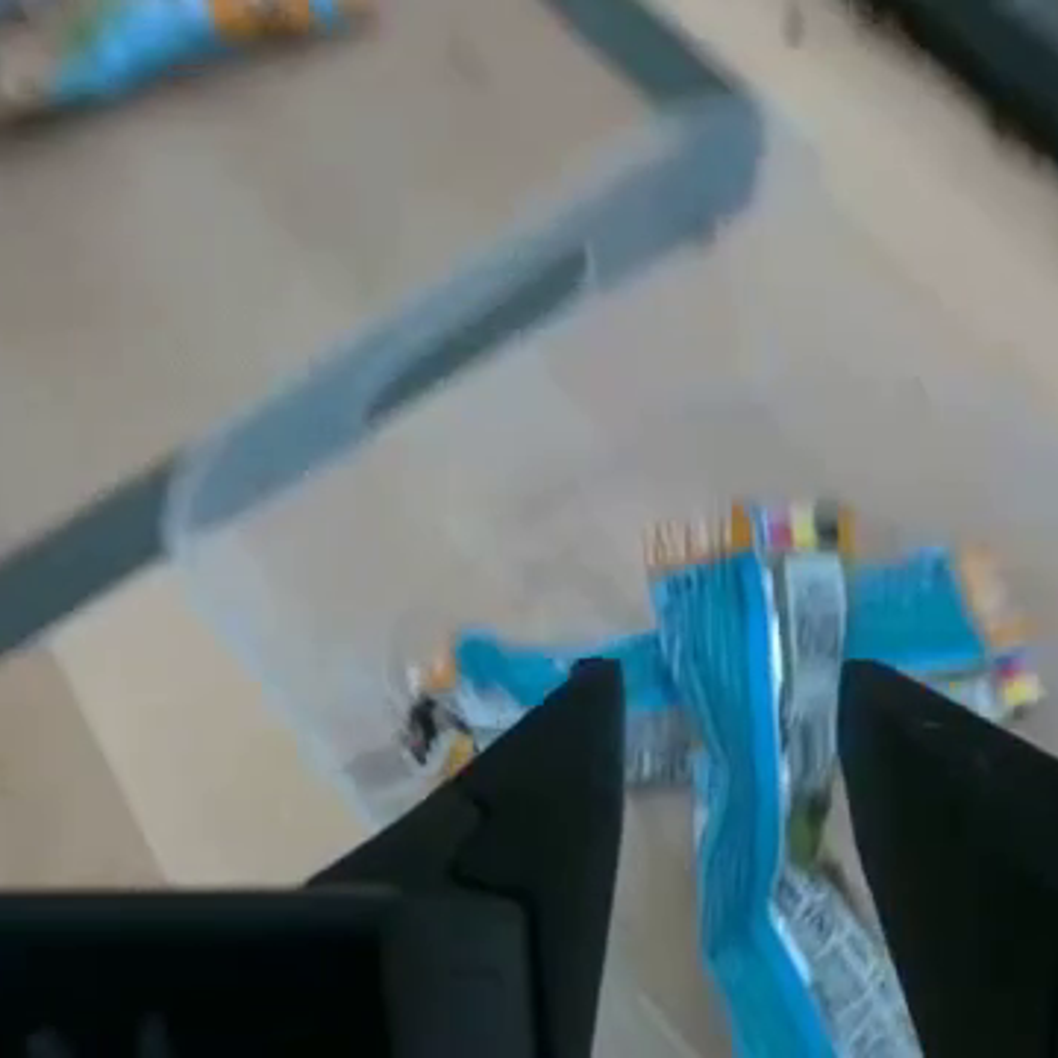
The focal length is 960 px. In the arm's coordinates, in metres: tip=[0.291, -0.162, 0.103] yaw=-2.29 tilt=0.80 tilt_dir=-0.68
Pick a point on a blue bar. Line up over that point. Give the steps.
Blue bar: pixel (733, 733)
Going straight down, the gripper lands at: (714, 814)
Gap right in the image ≈ 0.004 m
Gap up in the image ≈ 0.014 m
Image right, in the arm's axes = (cos(yaw), sin(yaw)) = (cos(-2.29), sin(-2.29)) = (-0.659, -0.752)
Image up, in the arm's axes = (-sin(yaw), cos(yaw)) = (0.752, -0.659)
Move = gap right × image right + gap up × image up = 0.004 × (-0.659, -0.752) + 0.014 × (0.752, -0.659) = (0.008, -0.012) m
Target = tip + move = (0.291, -0.162) + (0.008, -0.012) = (0.299, -0.174) m
Distance to move = √(0.008² + (-0.012)²) = 0.014 m
Already lined up (within 0.02 m)? 0.014 < 0.02, so yes
